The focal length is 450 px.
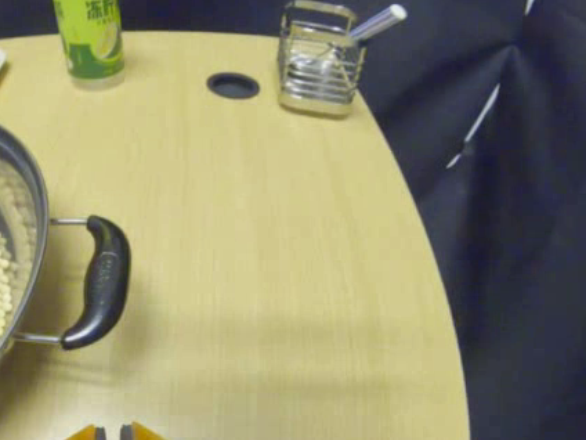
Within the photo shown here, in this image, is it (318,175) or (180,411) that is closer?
(180,411)

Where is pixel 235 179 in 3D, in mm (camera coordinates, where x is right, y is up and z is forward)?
(-44, 36, 350)

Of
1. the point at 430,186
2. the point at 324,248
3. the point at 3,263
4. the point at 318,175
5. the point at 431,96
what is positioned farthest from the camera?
the point at 430,186

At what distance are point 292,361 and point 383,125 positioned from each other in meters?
0.668

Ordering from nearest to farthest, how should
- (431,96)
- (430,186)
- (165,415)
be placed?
1. (165,415)
2. (431,96)
3. (430,186)

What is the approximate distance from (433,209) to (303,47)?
621 millimetres

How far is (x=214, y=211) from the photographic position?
32.1 centimetres

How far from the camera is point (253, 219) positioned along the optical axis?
323mm

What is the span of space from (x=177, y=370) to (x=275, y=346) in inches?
2.38

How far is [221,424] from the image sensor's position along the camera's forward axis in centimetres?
21.5

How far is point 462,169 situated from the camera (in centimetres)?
88.2

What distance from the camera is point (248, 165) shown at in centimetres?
36.4

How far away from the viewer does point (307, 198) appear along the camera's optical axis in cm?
35.0

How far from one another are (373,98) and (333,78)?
385 mm

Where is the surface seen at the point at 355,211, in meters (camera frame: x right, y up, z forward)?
(0.051, 0.008, 0.352)

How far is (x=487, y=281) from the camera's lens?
765mm

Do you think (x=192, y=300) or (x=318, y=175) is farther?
(x=318, y=175)

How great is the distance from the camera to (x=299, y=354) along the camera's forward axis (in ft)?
0.840

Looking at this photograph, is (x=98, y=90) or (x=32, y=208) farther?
(x=98, y=90)

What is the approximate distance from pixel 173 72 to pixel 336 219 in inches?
10.50

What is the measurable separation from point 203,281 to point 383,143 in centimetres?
24.9

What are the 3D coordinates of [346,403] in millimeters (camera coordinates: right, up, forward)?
(39, -116, 241)

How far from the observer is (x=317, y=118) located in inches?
17.21
